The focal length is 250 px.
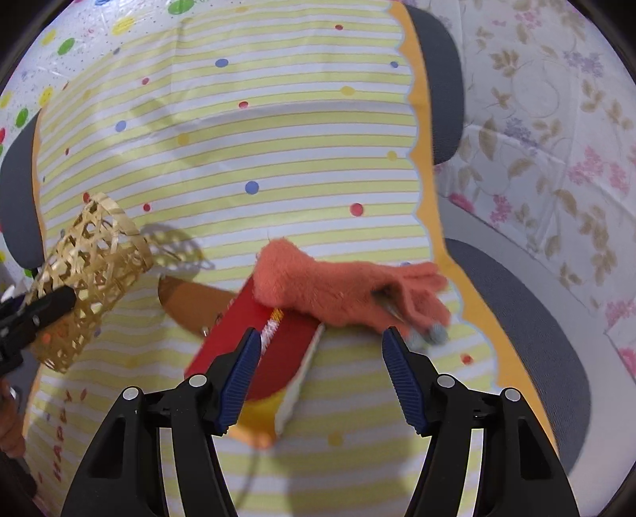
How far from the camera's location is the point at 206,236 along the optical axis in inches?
10.05

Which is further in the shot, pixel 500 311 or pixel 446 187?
pixel 446 187

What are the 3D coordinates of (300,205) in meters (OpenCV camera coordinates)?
(-0.022, -0.071, 0.259)

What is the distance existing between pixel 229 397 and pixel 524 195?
478 millimetres

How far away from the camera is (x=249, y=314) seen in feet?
0.613

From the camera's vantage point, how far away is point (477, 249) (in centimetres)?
26.0

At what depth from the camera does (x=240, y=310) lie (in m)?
0.188

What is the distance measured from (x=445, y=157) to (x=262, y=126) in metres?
0.226

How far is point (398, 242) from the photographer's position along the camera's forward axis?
26.3 cm

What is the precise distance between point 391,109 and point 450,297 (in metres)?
0.211

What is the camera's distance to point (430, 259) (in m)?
0.257

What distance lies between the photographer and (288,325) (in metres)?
0.186

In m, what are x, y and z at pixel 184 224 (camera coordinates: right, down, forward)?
(-0.154, -0.053, 0.245)

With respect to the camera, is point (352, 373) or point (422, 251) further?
point (422, 251)

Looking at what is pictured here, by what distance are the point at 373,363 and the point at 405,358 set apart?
0.092 meters

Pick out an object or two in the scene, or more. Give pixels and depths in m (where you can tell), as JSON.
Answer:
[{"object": "red box", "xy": [278, 358], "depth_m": 0.165}, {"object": "basket", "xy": [88, 275]}, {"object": "glove", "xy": [346, 294], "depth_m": 0.194}]

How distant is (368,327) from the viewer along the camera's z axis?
19.9 centimetres
